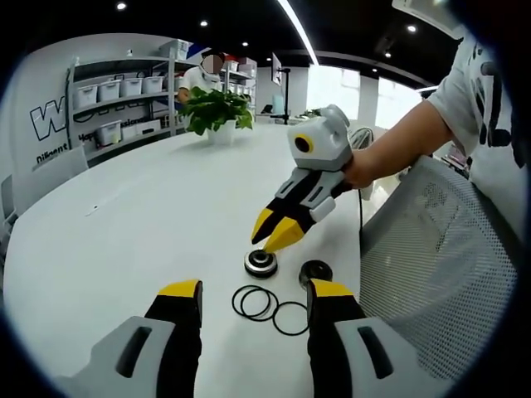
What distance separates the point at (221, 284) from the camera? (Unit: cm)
19.8
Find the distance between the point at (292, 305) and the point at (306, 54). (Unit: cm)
554.7
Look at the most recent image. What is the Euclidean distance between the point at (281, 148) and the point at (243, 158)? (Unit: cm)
24.4
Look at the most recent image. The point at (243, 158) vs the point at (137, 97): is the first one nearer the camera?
Yes
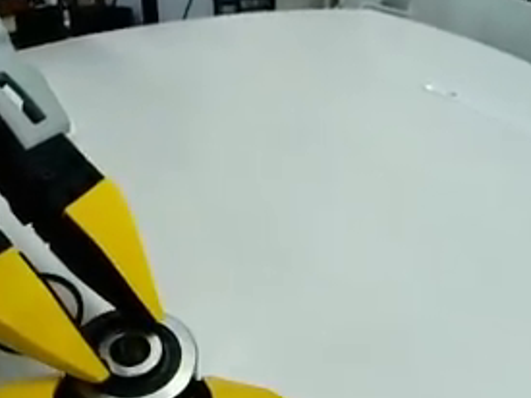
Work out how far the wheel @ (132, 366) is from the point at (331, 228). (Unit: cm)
13.2
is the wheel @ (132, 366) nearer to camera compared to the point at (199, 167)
Yes
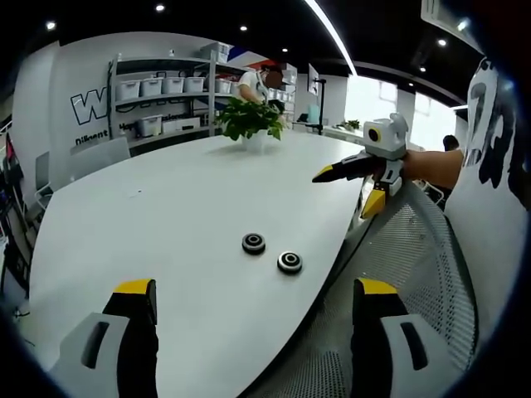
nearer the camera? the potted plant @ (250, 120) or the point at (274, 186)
point at (274, 186)
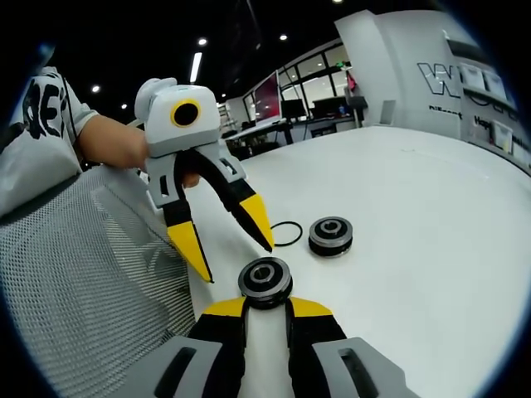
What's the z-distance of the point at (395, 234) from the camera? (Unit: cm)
14.6
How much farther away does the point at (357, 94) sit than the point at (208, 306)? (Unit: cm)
170.5
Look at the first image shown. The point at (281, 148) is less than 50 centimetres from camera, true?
No
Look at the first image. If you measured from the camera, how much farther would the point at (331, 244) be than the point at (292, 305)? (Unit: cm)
9.0
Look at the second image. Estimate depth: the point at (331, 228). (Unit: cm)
21.6
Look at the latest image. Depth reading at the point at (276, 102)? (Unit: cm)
67.6
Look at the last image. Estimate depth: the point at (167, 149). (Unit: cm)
14.1
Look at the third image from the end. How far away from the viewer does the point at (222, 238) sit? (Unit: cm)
19.8
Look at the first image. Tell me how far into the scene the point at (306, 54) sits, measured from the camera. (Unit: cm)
352.7
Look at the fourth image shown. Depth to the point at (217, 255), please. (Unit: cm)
19.4
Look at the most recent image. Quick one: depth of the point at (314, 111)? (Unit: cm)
240.2
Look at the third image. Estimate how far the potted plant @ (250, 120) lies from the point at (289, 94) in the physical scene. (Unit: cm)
395.8
